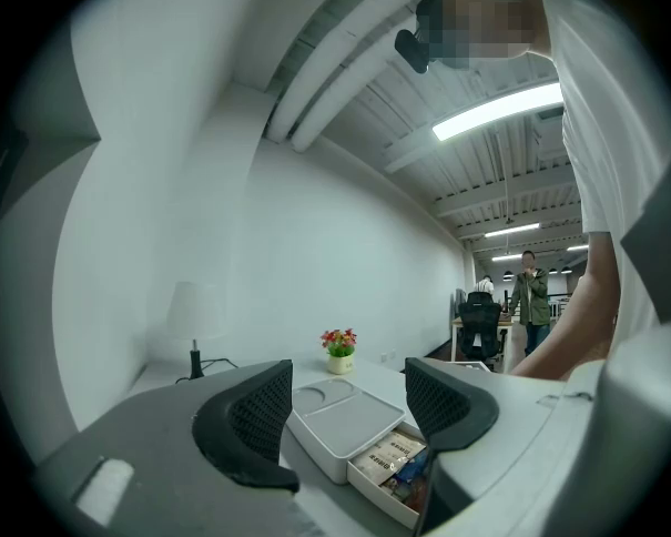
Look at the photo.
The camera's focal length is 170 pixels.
What's the depth of the spot at pixel <255, 266> in this frame, in m? Roughly is fine. -> 1.1 m
What is the depth value of the spot at pixel <357, 286>, in m? Roughly is fine. -> 1.6 m
whether the spot at pixel <282, 169> is farther from the viewer than the spot at pixel <415, 125>
(yes/no) -> no
Of the spot at pixel <362, 412> and the spot at pixel <318, 291>, which one is farther from the camera? -> the spot at pixel <318, 291>
Give me the range from the camera to the spot at pixel <464, 221>. (in m) Roughly is fine. -> 3.5 m
Distance, the spot at pixel <255, 266> to the spot at pixel <357, 286>, in m? Roughly is fine. -> 0.9 m
